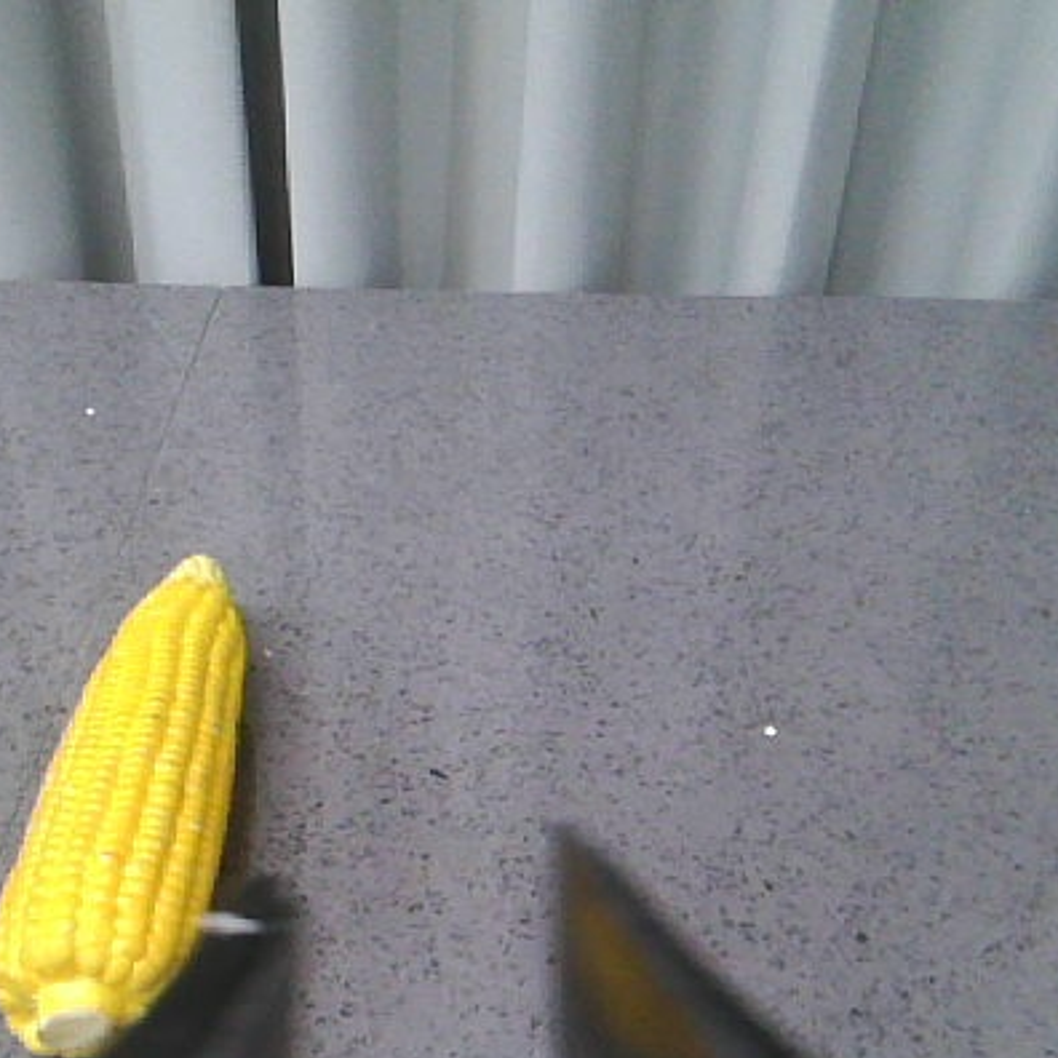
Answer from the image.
Q1. Would a ruler show the corn as wider than 9 centimetres?
A1. no

Q2. Tell me the distance from the camera to the corn. Use cm.
A2. 30.1 centimetres

